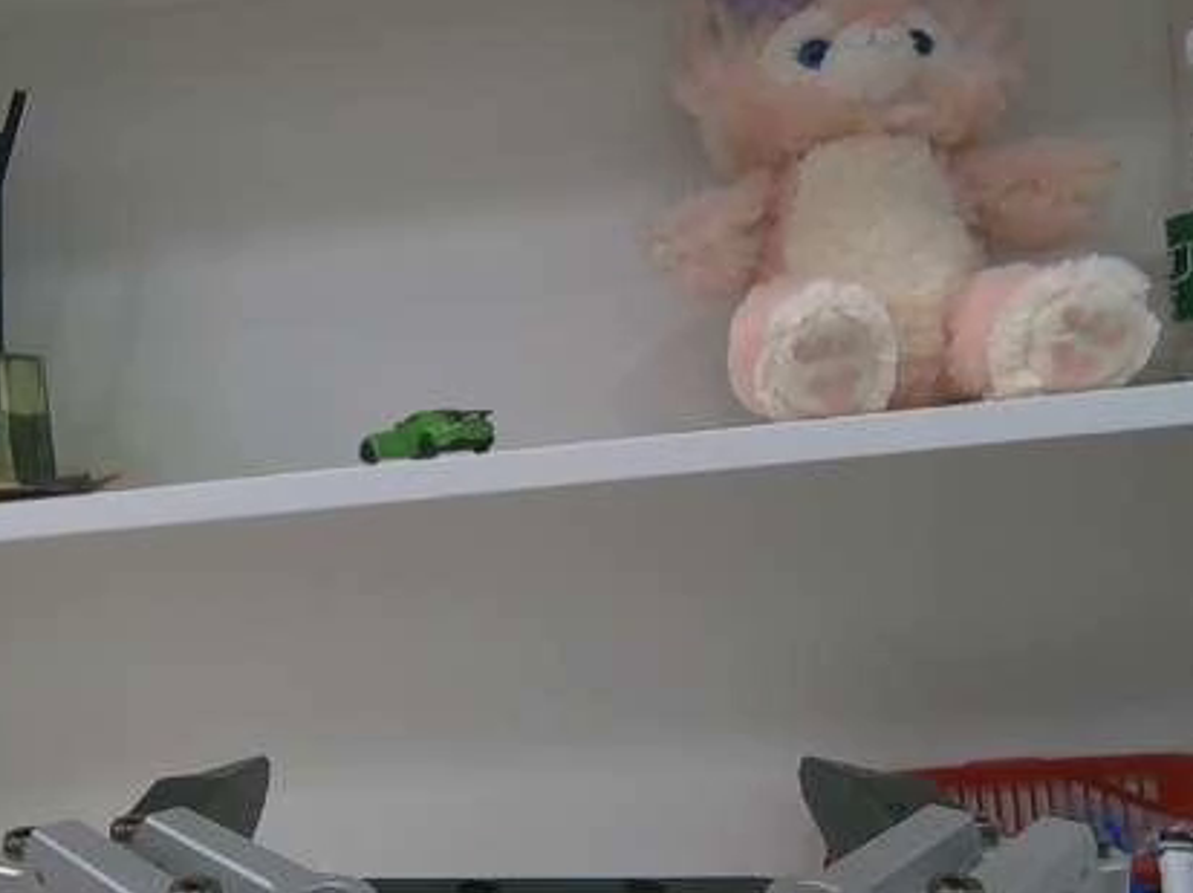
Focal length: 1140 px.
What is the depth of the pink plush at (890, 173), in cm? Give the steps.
True size ≈ 20.6 cm
Edges: (700, 194), (1100, 152)
Size in the image = √((1100 - 700)² + (194 - 152)²) = 402 px
Depth = focal length · true size / size in the image = 1140 · 20.6 / 402 = 58.4 cm
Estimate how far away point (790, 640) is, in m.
0.741
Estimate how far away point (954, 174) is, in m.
0.610
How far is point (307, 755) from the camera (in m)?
0.788
